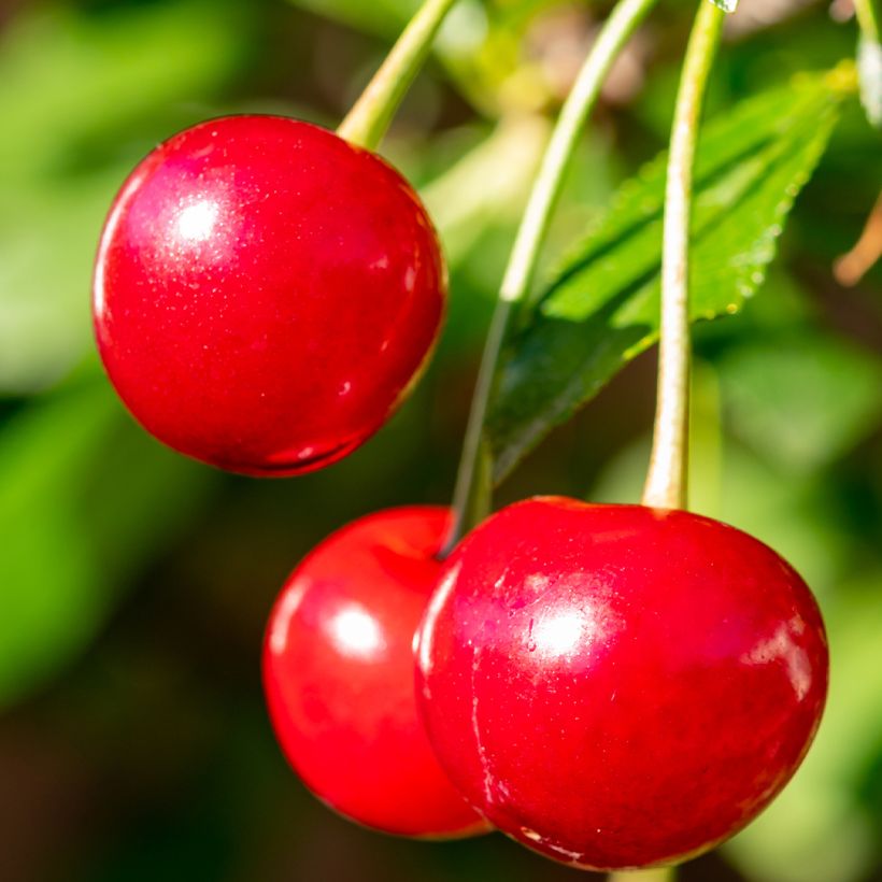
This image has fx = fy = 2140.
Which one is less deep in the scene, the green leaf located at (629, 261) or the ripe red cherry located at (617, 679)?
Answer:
The ripe red cherry.
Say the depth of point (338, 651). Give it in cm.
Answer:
About 12.5 cm.
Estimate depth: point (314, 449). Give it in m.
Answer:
About 0.119 m.
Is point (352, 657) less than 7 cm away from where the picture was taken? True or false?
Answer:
False.
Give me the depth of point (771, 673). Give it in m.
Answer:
About 0.107 m.
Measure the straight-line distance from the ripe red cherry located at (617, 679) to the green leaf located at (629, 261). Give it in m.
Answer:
About 0.035 m.
